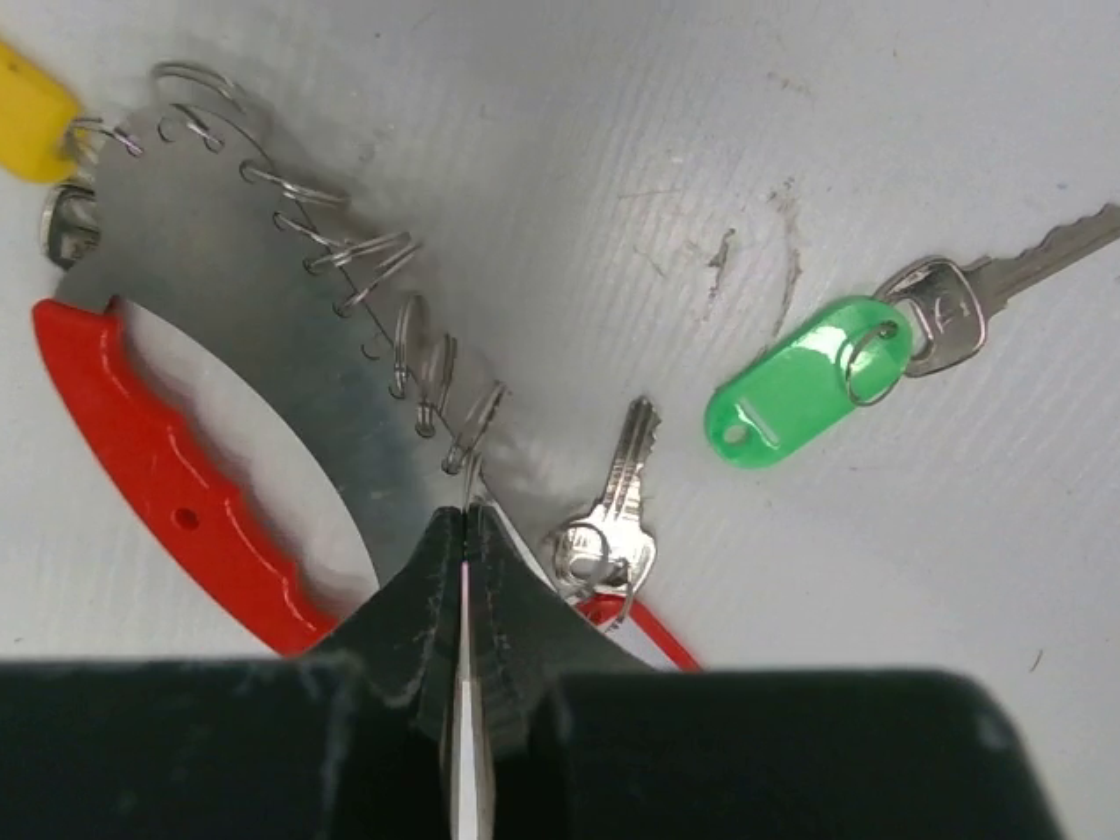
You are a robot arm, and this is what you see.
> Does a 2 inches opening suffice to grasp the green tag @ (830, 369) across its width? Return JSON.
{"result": true}
